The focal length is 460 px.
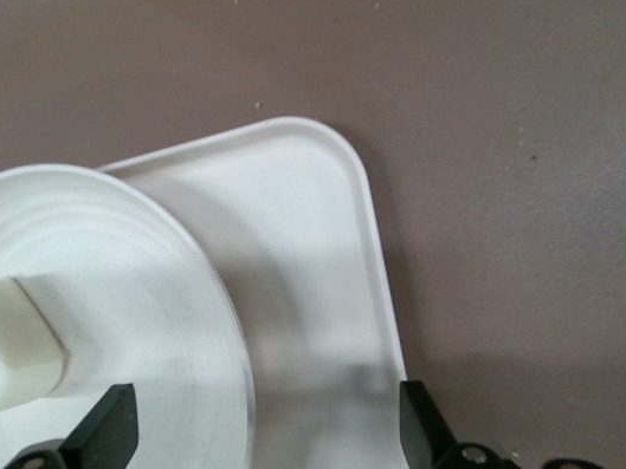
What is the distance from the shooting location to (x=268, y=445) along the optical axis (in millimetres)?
186

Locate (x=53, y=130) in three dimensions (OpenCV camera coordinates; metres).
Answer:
(-0.131, -0.053, 0.225)

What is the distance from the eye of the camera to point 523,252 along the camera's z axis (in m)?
0.170

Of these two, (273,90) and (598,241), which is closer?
(598,241)

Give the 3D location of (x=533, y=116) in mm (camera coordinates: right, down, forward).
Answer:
(82, -44, 171)

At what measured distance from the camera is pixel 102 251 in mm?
207

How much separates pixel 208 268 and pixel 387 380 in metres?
0.083

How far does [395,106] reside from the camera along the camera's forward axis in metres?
0.183

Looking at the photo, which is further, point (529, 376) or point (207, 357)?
point (207, 357)

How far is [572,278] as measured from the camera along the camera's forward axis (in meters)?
0.166

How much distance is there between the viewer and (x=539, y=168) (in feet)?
0.557

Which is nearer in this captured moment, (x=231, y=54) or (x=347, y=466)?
(x=347, y=466)

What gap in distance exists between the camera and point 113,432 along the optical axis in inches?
5.11

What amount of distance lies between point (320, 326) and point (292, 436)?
4.6 centimetres

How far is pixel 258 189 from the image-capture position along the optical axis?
0.190 meters

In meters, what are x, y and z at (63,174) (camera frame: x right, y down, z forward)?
(-0.110, -0.026, 0.196)

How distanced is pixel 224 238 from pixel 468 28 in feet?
0.422

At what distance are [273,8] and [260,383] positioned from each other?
0.161 meters

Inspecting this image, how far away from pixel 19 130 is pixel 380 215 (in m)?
0.191

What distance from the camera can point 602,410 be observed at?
16.2cm

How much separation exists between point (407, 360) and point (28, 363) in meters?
0.158
